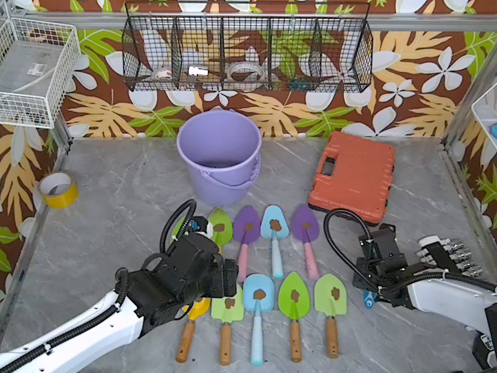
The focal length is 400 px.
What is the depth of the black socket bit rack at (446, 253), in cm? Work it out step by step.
Endpoints: (418, 245), (474, 261)
True span: about 13.4 cm
Apparent span = sqrt((474 - 418)^2 + (261 - 245)^2) = 58 px
Distance = focal length * true span / apparent span = 400 * 13.4 / 58 = 92.4 cm
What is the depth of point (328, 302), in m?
0.905
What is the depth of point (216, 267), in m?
0.725
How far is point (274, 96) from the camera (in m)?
1.143
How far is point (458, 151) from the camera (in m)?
1.232
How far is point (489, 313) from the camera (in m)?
0.480
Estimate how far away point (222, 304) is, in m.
0.902
